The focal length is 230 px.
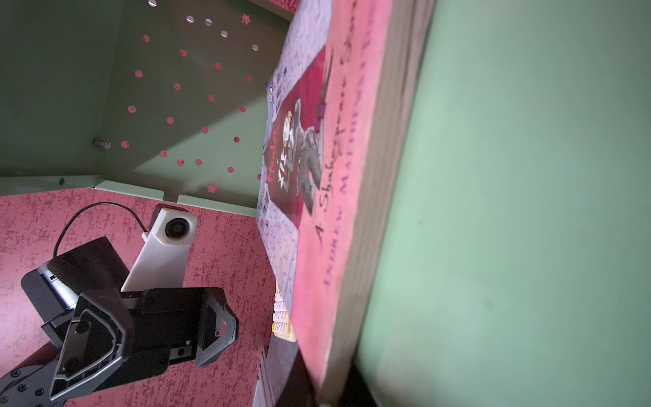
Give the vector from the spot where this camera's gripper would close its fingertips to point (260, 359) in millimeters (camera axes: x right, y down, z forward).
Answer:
(-168, 357, 529)

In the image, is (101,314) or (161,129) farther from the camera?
(161,129)

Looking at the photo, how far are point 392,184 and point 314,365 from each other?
4.9 centimetres

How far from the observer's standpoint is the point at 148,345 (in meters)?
0.204

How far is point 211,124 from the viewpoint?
22.8 cm

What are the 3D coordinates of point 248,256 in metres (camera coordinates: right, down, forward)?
(-0.194, 0.141, 0.605)

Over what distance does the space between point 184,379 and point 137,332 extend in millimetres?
497

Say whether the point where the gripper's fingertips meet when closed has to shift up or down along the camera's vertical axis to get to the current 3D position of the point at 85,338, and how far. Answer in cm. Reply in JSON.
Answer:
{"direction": "down", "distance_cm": 4.4}

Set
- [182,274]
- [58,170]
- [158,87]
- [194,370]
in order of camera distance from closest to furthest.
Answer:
[58,170]
[158,87]
[182,274]
[194,370]

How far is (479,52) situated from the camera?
38mm

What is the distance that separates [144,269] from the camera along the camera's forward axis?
0.726ft

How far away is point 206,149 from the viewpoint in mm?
228

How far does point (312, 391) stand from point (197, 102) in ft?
0.794

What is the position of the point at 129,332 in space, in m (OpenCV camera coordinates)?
(-0.120, 0.078, 0.142)

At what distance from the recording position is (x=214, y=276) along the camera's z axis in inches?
22.64

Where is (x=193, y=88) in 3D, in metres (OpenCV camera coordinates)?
(-0.124, -0.100, 0.220)

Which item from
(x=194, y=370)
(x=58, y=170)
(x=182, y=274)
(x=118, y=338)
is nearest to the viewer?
(x=118, y=338)

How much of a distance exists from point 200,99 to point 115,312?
178 millimetres

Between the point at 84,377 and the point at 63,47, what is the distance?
0.212 metres

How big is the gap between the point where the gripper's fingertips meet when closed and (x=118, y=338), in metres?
0.141

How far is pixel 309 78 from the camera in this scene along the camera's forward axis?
9.9 cm

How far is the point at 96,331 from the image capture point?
16.9cm

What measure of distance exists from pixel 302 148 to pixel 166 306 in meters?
0.214

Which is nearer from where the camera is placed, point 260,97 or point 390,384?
point 390,384

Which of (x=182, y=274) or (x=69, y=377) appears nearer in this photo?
(x=69, y=377)

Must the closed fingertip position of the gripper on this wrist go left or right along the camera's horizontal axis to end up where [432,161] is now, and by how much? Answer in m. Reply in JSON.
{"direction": "right", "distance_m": 0.021}

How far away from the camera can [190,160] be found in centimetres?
22.5
